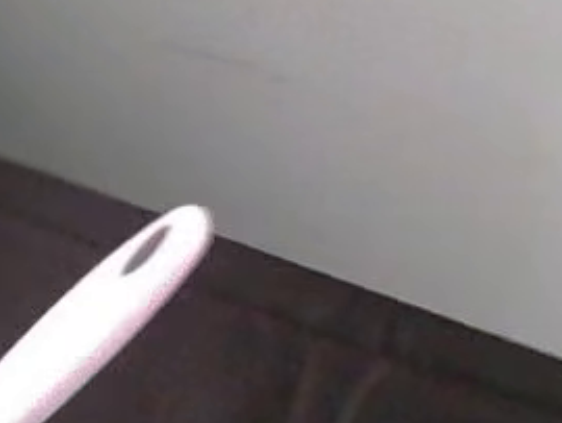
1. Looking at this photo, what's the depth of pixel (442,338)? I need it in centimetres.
36.3 centimetres
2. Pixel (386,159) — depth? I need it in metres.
0.712 metres
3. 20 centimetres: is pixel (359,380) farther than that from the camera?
Yes
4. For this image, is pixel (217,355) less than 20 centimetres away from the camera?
No
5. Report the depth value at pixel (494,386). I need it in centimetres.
34.4 centimetres
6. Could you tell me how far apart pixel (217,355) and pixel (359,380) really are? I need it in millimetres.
59 millimetres
